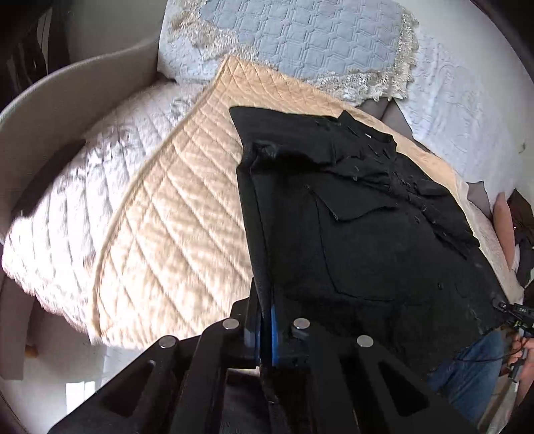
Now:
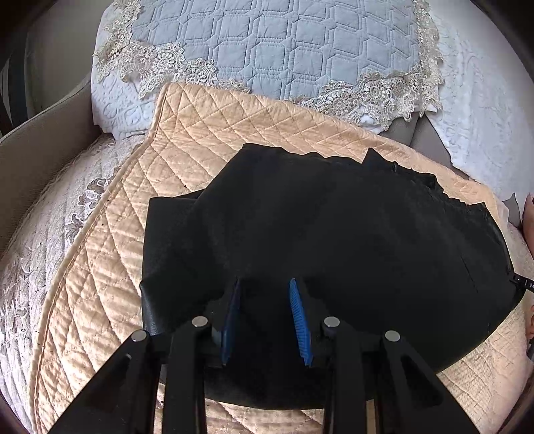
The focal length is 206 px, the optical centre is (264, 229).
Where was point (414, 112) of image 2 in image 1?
[382, 96]
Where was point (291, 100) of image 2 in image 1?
[301, 79]
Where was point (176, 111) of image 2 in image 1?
[232, 72]
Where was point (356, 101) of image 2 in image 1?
[341, 85]
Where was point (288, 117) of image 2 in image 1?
[297, 88]
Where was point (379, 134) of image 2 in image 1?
[355, 107]
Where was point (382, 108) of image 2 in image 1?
[358, 91]
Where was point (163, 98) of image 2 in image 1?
[225, 64]
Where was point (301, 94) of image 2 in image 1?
[307, 76]
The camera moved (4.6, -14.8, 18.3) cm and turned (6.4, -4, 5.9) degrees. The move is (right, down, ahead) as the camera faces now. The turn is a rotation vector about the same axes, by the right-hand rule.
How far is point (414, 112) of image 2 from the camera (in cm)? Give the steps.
Same point in image 1: (382, 96)
Lens distortion: too large to triangulate
Depth by eye ≈ 29.1 cm
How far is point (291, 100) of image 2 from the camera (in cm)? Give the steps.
Same point in image 1: (301, 79)
Lens distortion: too large to triangulate
Depth by eye ≈ 28.4 cm
